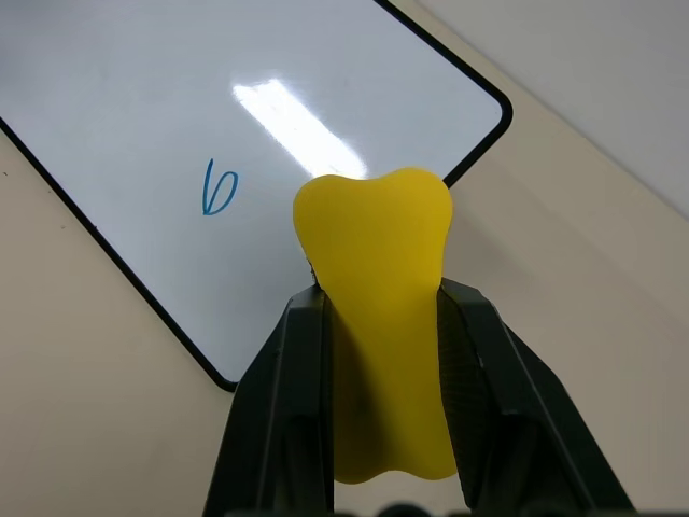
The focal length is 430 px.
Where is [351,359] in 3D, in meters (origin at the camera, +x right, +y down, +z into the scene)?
(0.003, 0.022, 0.091)

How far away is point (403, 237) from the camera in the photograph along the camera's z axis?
94 millimetres

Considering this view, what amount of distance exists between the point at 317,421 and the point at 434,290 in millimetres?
43

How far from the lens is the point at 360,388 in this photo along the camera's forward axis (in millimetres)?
91

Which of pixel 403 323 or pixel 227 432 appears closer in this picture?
pixel 227 432

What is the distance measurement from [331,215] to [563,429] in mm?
59

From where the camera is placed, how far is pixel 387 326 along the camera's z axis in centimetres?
9.1

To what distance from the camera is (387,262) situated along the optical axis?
0.303 ft

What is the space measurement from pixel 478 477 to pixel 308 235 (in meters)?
0.057

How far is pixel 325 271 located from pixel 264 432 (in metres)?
0.039

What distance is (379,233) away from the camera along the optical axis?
93mm

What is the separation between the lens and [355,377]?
91mm

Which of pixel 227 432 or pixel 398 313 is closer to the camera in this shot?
pixel 227 432

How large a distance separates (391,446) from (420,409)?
0.41 inches

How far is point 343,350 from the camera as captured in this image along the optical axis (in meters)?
0.091

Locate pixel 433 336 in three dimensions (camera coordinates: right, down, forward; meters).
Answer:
(0.020, 0.017, 0.092)

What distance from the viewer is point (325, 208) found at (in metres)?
0.095

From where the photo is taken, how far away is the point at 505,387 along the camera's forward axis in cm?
6.4

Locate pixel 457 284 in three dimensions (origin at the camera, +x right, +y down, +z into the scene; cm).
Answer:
(2.6, 0.6, 9.3)

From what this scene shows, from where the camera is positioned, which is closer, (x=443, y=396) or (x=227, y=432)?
(x=227, y=432)
